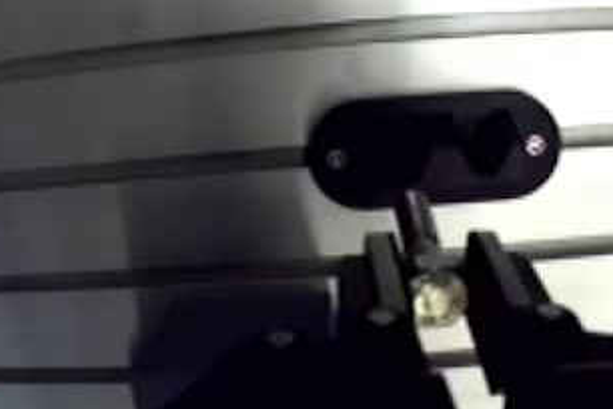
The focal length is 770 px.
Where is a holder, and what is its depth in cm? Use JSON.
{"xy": [433, 149], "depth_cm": 30.2}
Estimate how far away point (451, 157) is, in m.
0.300
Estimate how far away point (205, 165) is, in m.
0.330
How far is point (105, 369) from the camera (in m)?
0.360
